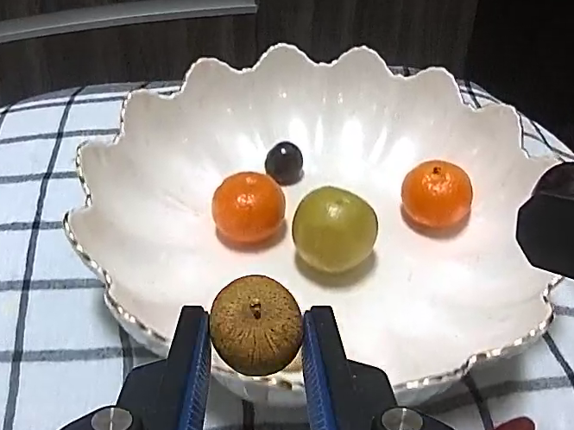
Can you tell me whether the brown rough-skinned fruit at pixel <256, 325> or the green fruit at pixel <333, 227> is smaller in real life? The brown rough-skinned fruit.
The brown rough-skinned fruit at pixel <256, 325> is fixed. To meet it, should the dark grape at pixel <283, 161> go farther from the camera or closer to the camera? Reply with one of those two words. Closer.
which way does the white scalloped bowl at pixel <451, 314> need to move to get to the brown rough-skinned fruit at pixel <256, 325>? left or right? Left.
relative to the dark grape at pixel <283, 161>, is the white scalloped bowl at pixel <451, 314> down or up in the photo Down.
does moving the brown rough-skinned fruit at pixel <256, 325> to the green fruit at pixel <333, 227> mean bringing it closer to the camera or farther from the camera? Farther.
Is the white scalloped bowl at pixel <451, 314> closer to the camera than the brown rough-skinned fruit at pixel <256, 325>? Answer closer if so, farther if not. Farther.
